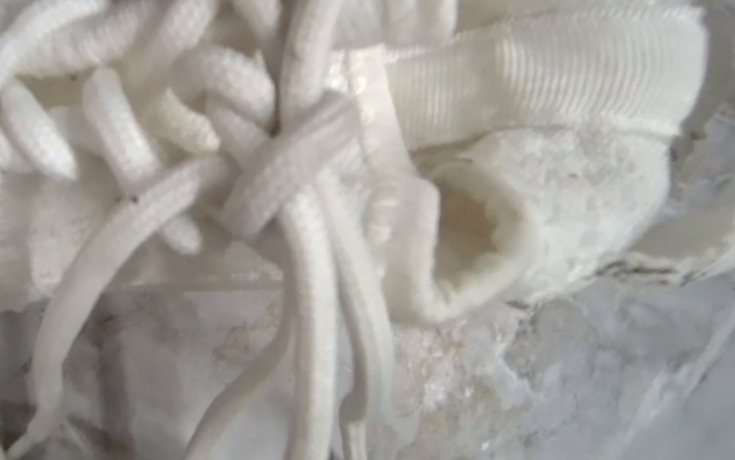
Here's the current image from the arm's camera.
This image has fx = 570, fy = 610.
### Say which is more distant from the camera: the surface at (610, 61) or the surface at (182, 352).
[1] the surface at (610, 61)
[2] the surface at (182, 352)
2

### distance camera the surface at (508, 447)
[1] 11cm
[2] 17cm
2

### What is the distance between the camera and the surface at (713, 360)?
[1] 40cm
[2] 28cm
[3] 19cm
3

### If you stretched a string from the surface at (508, 447) straight to the surface at (582, 86), how long would it be?
[1] 5cm
[2] 11cm
2

### Checking: how far is the surface at (462, 378) from the surface at (713, 360)?
[1] 7cm
[2] 4cm
1

### Is the gap between the camera and the surface at (582, 86) smaller than 5cm?
[1] No
[2] Yes
1

